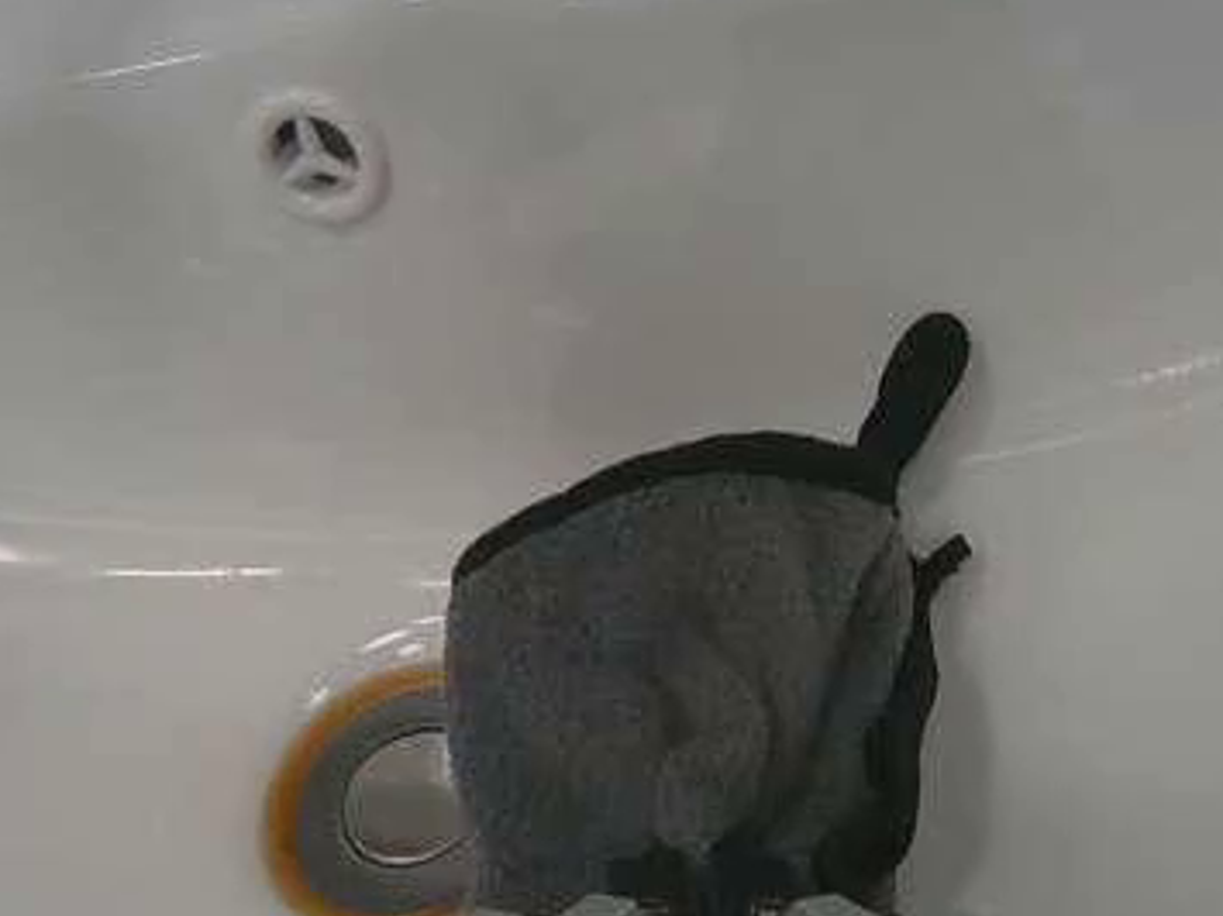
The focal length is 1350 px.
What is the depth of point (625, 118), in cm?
24.8
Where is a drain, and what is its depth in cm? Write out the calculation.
Position in the image: (322, 156)
Edges: (298, 98), (353, 220)
Apparent size = sqrt((353 - 298)^2 + (220 - 98)^2) = 134 px
Real size ≈ 2.5 cm
Depth = focal length * real size / apparent size = 1350 * 2.5 / 134 = 25.2 cm
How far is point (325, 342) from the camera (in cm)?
29.4
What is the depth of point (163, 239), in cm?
28.7
